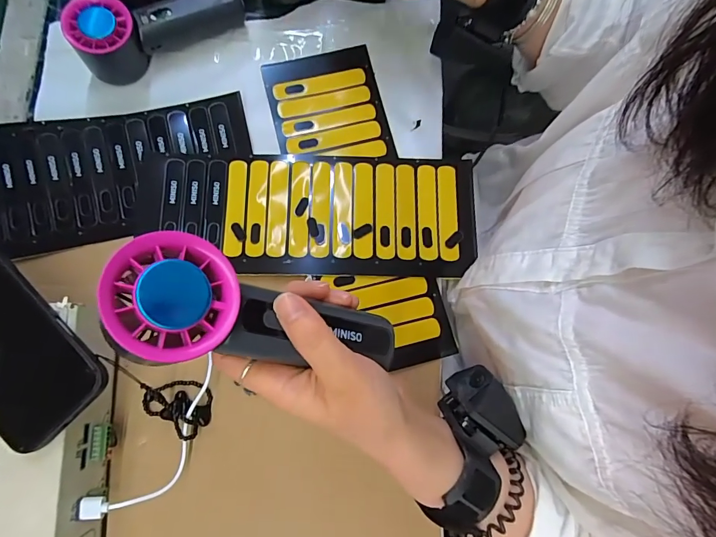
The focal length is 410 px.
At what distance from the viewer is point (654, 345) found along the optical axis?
0.20 m

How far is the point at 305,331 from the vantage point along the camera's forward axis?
19.9 centimetres

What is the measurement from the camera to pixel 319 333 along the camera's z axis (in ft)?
0.66

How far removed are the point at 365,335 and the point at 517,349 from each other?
0.10m

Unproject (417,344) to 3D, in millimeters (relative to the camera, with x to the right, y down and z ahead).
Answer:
(51, 66, 353)

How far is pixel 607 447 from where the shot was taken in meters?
0.22

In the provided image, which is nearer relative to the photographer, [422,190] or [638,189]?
[638,189]

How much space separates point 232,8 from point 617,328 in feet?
1.36

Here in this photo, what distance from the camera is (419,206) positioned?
1.247ft

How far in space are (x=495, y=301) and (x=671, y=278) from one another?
0.357 ft

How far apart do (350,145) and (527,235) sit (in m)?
0.19

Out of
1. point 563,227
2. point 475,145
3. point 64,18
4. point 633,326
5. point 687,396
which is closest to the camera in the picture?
point 687,396

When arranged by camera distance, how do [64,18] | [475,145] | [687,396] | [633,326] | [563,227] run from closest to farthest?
[687,396] → [633,326] → [563,227] → [64,18] → [475,145]

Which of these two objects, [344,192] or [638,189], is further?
[344,192]

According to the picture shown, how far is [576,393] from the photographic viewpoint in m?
0.23

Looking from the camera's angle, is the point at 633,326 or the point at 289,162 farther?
the point at 289,162

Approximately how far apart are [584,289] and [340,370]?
150mm

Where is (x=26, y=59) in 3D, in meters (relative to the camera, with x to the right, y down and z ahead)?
(-0.337, -0.212, 0.392)

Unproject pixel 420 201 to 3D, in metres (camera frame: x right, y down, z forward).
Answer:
(0.058, -0.063, 0.381)

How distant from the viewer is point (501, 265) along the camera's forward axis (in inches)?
11.53

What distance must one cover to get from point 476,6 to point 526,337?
0.27 meters

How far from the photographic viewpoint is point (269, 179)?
14.49 inches

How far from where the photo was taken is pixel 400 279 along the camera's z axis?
36.1 cm
